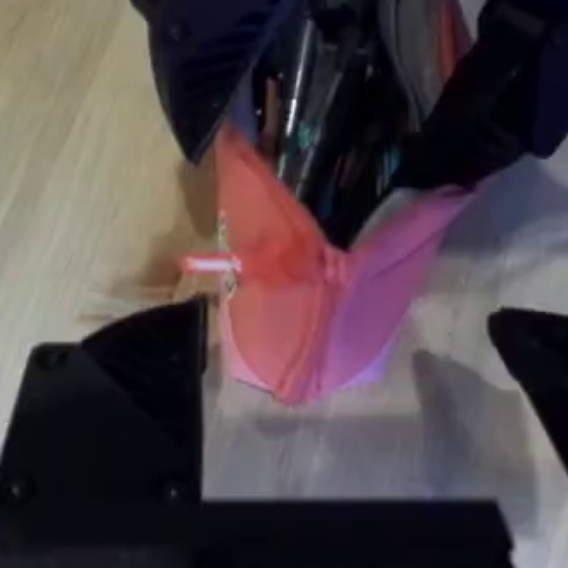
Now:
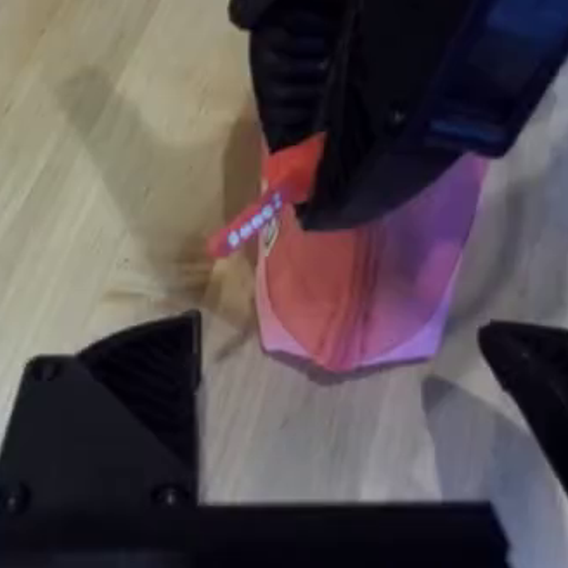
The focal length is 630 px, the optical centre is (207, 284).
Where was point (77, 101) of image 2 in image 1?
[46, 119]
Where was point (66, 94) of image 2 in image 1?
[36, 112]
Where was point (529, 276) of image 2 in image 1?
[466, 295]
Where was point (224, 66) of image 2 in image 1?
hidden
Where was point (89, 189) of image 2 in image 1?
[60, 212]
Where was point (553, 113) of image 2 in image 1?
hidden
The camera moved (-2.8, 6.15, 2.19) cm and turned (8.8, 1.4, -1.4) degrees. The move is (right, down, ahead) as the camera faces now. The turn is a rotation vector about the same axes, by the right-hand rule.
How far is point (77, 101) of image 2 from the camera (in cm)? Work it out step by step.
In image 1: (46, 119)
Lens distortion: small
With the camera's turn undone = (46, 119) rotated by (-8.8, -1.4, 1.4) degrees = (37, 214)
Disparity in y = 214 - 101 = 113 px
Pixels from centre = 214 - 284 = -70 px
Depth = (focal length · move down - pixels from centre · move ahead) / disparity = (630 · 6.15 - (-70) · 2.19) / 113 = (3874.5 - (-153.3)) / 113 = 4027.8 / 113 = 35.6 cm
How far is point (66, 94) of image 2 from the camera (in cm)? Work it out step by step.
In image 1: (36, 112)
Lens distortion: small
With the camera's turn undone = (36, 112) rotated by (-8.8, -1.4, 1.4) degrees = (28, 208)
Disparity in y = 208 - 94 = 114 px
Pixels from centre = 208 - 284 = -76 px
Depth = (focal length · move down - pixels from centre · move ahead) / disparity = (630 · 6.15 - (-76) · 2.19) / 114 = (3874.5 - (-166.44)) / 114 = 4040.94 / 114 = 35.4 cm
